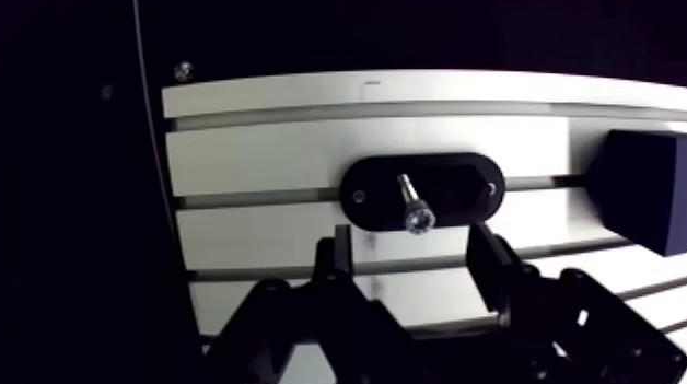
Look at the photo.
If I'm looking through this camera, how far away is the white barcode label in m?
I can't see the white barcode label here.
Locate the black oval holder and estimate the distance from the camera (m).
[456, 173], 0.249m
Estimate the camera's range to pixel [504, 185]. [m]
I'd say 0.251m.
